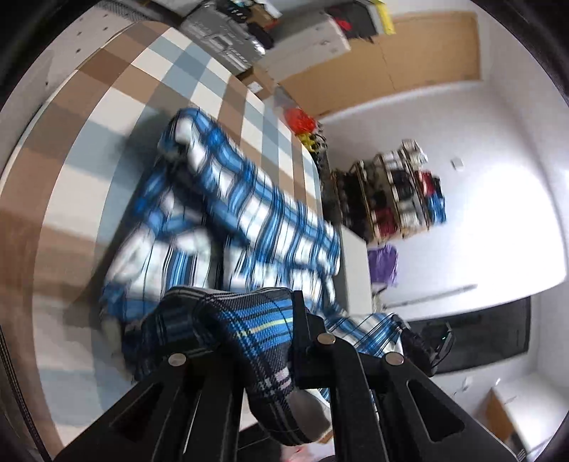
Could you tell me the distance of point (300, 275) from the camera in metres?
0.429

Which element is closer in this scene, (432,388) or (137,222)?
(432,388)

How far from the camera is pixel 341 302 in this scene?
2.200 feet

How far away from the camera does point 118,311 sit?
15.3 cm

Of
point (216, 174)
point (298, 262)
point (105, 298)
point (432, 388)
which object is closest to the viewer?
point (432, 388)

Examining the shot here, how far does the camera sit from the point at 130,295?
0.541 ft

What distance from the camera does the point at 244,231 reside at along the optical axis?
284 mm

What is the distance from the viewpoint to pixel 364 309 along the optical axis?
78.9cm

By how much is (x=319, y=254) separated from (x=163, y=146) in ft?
1.287

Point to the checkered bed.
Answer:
(107, 117)

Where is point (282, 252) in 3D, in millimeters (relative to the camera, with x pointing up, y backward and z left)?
(-18, -379, 5)

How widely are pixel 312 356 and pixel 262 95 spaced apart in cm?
149.8

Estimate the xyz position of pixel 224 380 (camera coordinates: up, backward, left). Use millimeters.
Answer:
(-46, -60, 20)

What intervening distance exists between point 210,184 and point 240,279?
0.408ft

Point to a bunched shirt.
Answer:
(228,227)

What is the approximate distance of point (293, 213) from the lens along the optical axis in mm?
416

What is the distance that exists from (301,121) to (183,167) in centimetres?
184.6

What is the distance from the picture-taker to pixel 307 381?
0.071 meters

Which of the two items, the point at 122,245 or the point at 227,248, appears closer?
the point at 122,245
